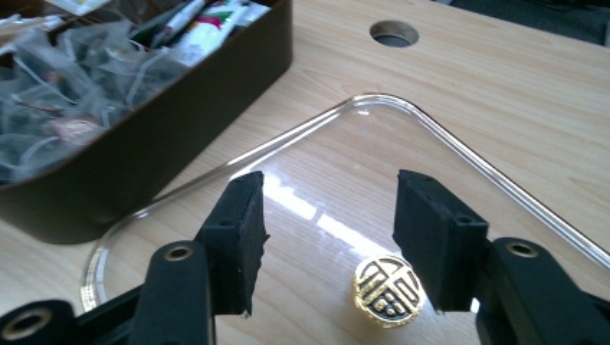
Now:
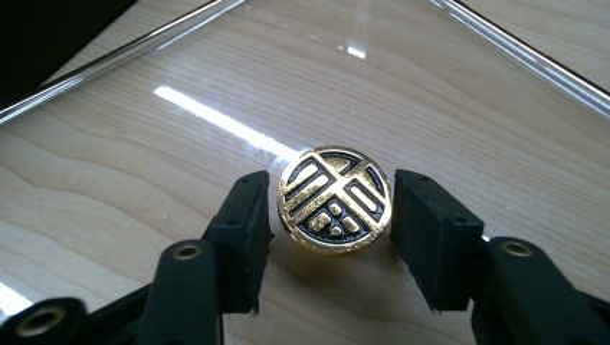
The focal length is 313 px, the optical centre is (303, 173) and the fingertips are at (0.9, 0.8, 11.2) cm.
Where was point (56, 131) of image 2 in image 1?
[185, 219]
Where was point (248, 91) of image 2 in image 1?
[318, 199]
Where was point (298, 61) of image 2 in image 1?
[351, 178]
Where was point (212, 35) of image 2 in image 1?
[290, 153]
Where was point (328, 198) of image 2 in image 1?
[384, 289]
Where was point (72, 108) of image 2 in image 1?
[195, 203]
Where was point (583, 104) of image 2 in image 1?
[545, 224]
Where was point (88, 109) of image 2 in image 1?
[207, 205]
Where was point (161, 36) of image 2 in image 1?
[257, 152]
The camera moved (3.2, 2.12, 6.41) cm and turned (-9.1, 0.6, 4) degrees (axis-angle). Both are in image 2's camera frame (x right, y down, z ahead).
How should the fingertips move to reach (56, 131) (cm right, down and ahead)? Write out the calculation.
Match in image 1: (185, 219)
Lens distortion: small
With the camera's turn undone = (185, 219) rotated by (9.1, -0.6, -4) degrees = (185, 177)
Shift in x = 185 - 56 = 129 px
Pixels from centre = 185 - 303 = -118 px
Depth = (focal length * move right - pixels from centre * move ahead) / shift = (313 * 3.2 - (-118) * 6.41) / 129 = (1001.6 - (-756.38)) / 129 = 1757.98 / 129 = 13.6 cm
Right of the camera = (x - centre x) * depth / focal length = (56 - 303) * 13.6 / 313 = -10.7 cm
Down from the camera = (y - centre y) * depth / focal length = (131 - 173) * 13.6 / 313 = -1.8 cm
From the fingertips = (right, down, depth) - fingertips = (-10.7, -1.8, 13.6) - (0.9, 0.8, 11.2) = (-11.6, -2.6, 2.4) cm
Is that point where the fingertips would close? no
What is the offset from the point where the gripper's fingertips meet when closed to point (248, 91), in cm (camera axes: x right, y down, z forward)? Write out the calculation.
Match in image 1: (318, 199)
Lens distortion: small
With the camera's turn undone = (318, 199) rotated by (9.1, -0.6, -4) degrees = (315, 148)
Shift in x = 315 - 248 = 67 px
Pixels from centre = 315 - 303 = 12 px
Depth = (focal length * move right - pixels from centre * move ahead) / shift = (313 * 3.2 - 12 * 6.41) / 67 = (1001.6 - 76.92) / 67 = 924.68 / 67 = 13.8 cm
Right of the camera = (x - centre x) * depth / focal length = (248 - 303) * 13.8 / 313 = -2.4 cm
Down from the camera = (y - centre y) * depth / focal length = (91 - 173) * 13.8 / 313 = -3.6 cm
From the fingertips = (right, down, depth) - fingertips = (-2.4, -3.6, 13.8) - (0.9, 0.8, 11.2) = (-3.3, -4.4, 2.6) cm
Is that point where the fingertips would close? no
